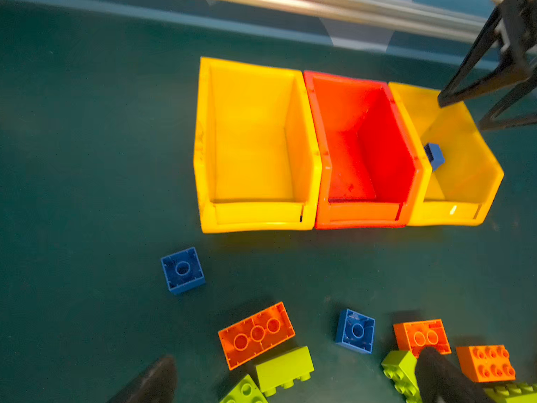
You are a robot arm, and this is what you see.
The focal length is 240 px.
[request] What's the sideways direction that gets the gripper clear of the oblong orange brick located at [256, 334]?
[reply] right
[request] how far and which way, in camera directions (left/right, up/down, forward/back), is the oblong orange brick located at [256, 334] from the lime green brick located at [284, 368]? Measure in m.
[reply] 0.027 to the left / 0.020 up / 0.016 forward
